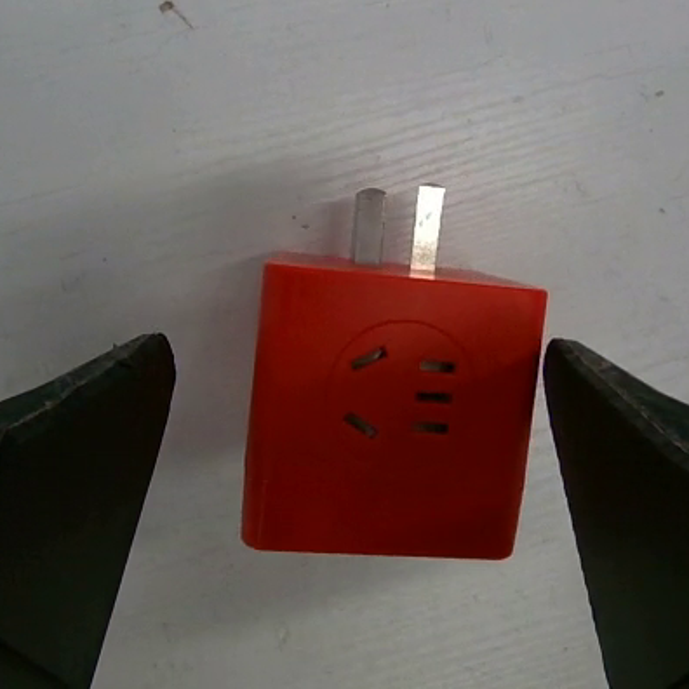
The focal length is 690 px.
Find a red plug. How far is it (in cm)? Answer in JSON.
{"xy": [394, 409], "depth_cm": 13.9}
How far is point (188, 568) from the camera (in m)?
0.196
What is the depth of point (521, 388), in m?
0.142
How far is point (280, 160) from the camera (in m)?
0.190
